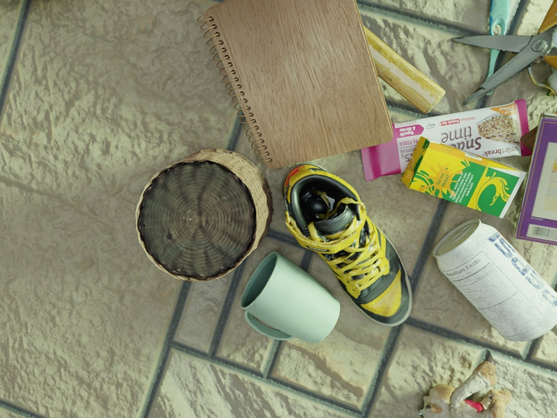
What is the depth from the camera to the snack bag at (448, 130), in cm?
65.5
